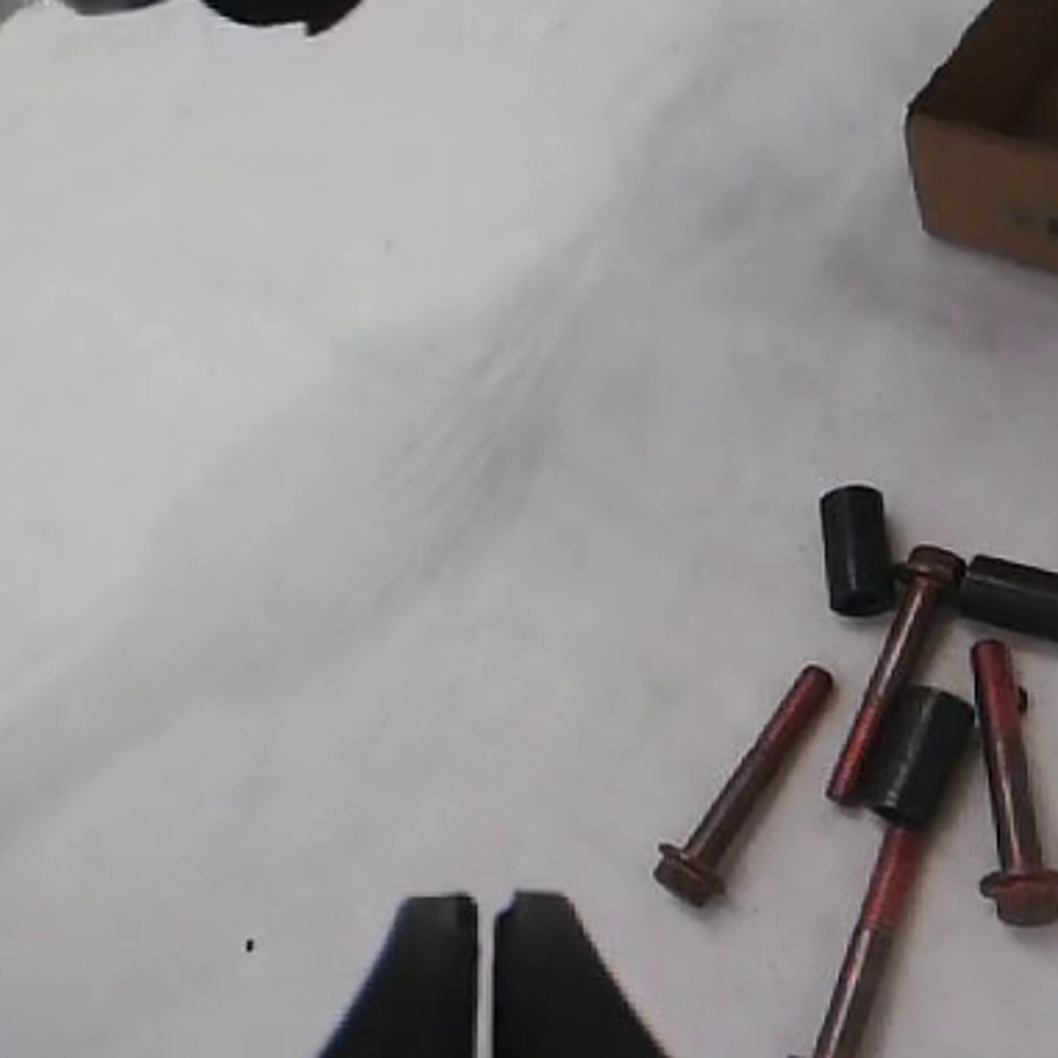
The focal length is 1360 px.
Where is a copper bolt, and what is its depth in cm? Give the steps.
Position in the image: (1028, 892)
Edges: (1018, 683), (1027, 927)
Span in the image = sqrt((1027 - 1018)**2 + (927 - 683)**2) = 244 px
Real span ~ 6.3 cm
Distance = focal length * real span / span in the image = 1360 * 6.3 / 244 = 35.1 cm
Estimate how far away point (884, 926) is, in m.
0.34
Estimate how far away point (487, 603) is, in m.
0.43
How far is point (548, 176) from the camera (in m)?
0.50
